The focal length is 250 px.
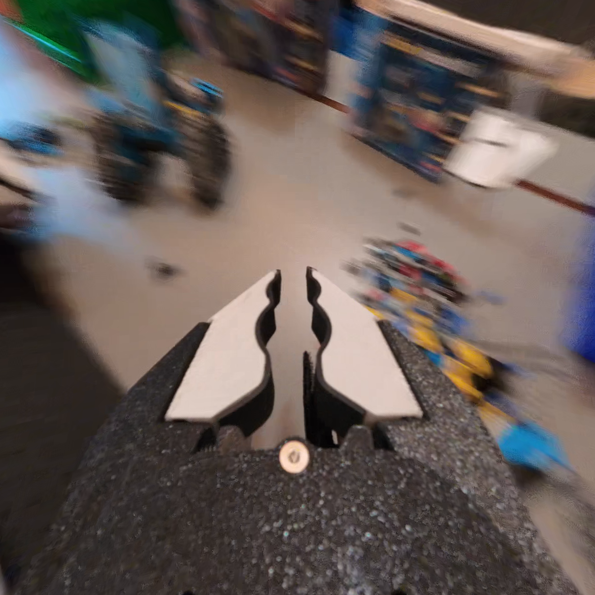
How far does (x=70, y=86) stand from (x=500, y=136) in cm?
77.3

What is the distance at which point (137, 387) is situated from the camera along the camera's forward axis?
7.0 cm

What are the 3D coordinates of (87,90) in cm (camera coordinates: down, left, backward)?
(-39.5, 40.0, -47.6)

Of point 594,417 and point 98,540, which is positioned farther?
point 594,417

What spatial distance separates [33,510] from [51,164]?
0.445 metres

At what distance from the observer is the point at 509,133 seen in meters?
0.386

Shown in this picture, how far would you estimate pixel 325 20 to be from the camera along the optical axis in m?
0.369

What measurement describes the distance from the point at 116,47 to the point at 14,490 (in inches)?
15.37

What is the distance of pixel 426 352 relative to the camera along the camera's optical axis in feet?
0.716

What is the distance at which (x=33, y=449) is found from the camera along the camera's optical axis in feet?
0.616

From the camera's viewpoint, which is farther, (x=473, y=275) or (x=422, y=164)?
(x=422, y=164)

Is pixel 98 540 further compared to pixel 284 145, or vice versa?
pixel 284 145

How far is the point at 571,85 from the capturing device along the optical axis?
8.77 inches

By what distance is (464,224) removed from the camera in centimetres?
30.8

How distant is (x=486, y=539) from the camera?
41 millimetres

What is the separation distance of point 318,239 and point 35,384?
29.9 cm

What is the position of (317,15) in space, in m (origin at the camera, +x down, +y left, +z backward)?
(-0.403, -0.029, -0.357)
